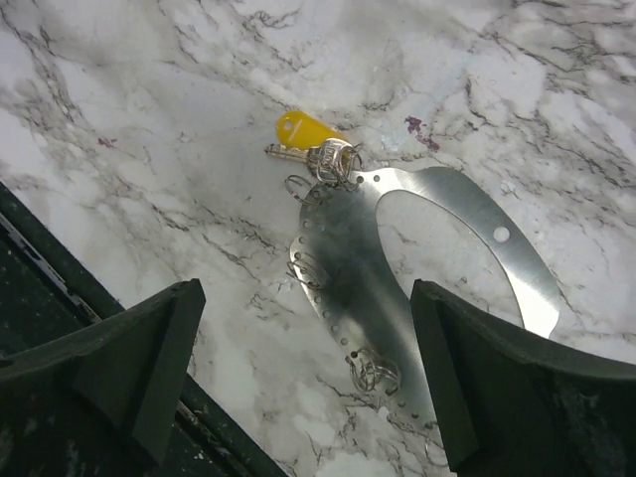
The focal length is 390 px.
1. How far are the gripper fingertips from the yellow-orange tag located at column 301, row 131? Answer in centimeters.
12 cm
